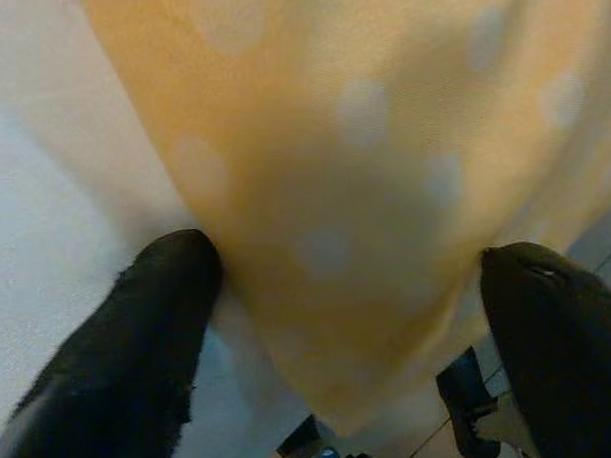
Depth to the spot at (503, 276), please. 85 millimeters.
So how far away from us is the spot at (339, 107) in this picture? 77 millimeters.
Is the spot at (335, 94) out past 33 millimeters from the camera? Yes.
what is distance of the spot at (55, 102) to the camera 88 millimeters.
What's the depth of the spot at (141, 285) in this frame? 74 millimeters.
